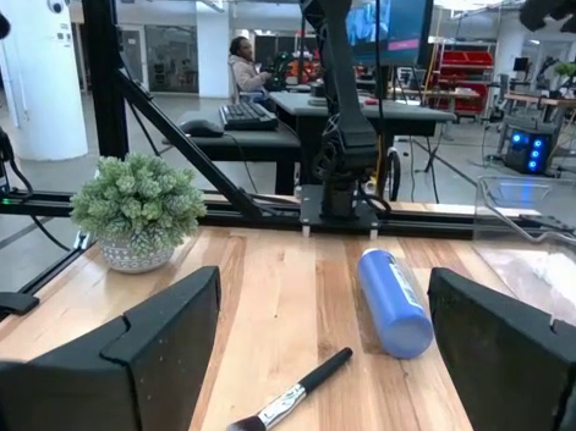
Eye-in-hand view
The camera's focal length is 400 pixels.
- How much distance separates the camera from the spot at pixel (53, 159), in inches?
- Approximately 143.4 inches
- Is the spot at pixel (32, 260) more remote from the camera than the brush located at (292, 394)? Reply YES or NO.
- YES
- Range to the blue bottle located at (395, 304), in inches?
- Approximately 14.7 inches
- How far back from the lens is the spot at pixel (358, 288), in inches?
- Approximately 19.1 inches
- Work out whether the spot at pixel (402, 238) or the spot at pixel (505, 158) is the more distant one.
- The spot at pixel (505, 158)
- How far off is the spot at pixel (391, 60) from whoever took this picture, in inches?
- Approximately 37.8 inches
